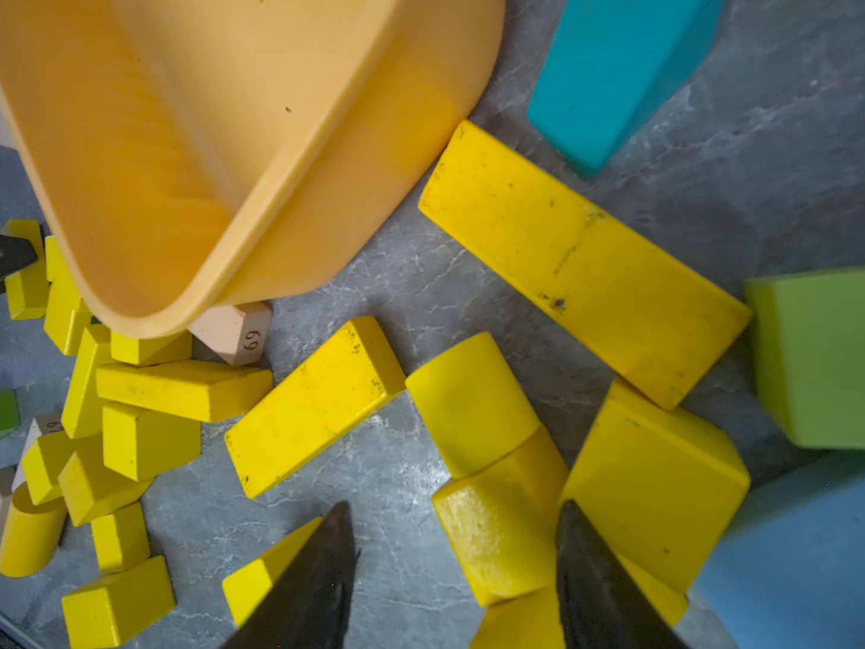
[INFO] the yellow bar located at (x=350, y=377) width, estimated: 0.030 metres
[INFO] farther object (the yellow bar located at (x=350, y=377) | the yellow cylinder located at (x=35, y=524)): The yellow cylinder
